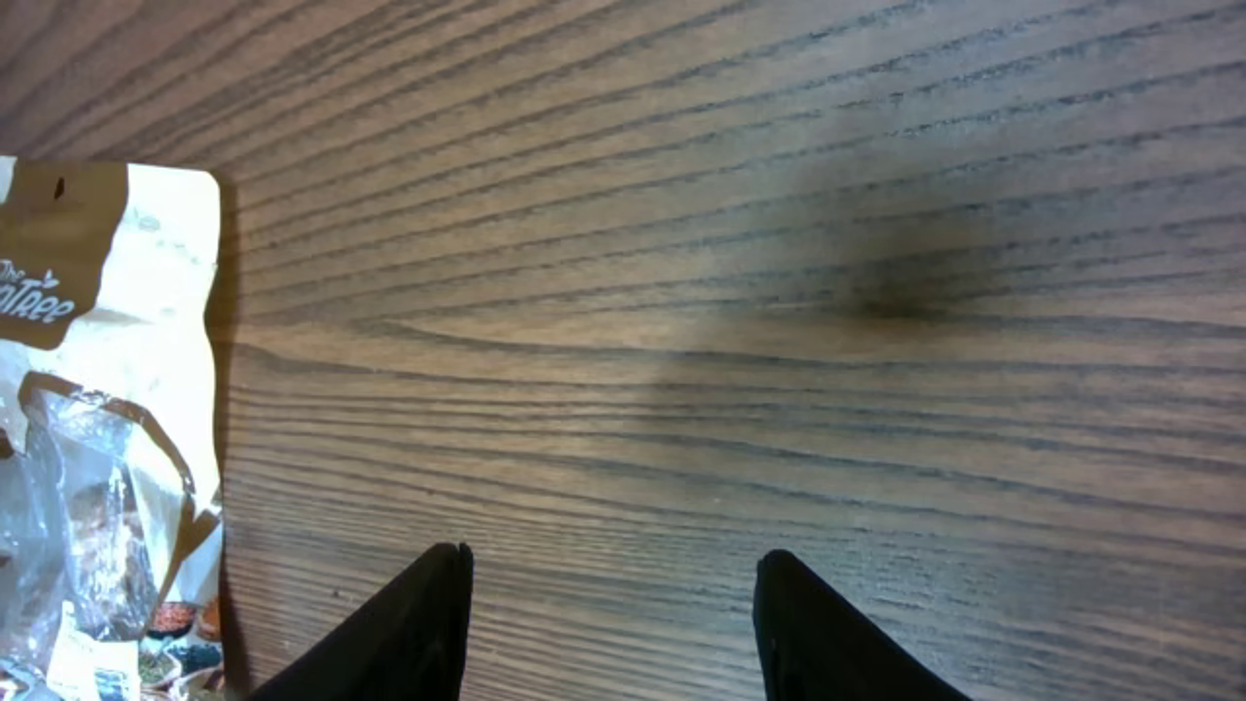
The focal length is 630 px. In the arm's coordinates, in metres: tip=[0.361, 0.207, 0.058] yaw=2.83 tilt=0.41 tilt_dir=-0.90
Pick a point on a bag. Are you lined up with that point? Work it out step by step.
Bag: at (109, 224)
Going straight down, the gripper lands at: (710, 441)
Error right in the image ≈ -0.199 m
Error up in the image ≈ 0.051 m
Image right, in the arm's axes = (cos(yaw), sin(yaw)) = (cos(2.83), sin(2.83)) = (-0.952, 0.307)
Image up, in the arm's axes = (-sin(yaw), cos(yaw)) = (-0.307, -0.952)
Move = error right × image right + error up × image up = -0.199 × (-0.952, 0.307) + 0.051 × (-0.307, -0.952) = (0.174, -0.110) m
New position = tip + move = (0.361, 0.207) + (0.174, -0.110) = (0.535, 0.097) m
Length of the move = √(0.174² + (-0.110)²) = 0.206 m
Lined up (within 0.02 m)? 0.206 ≥ 0.02, so no
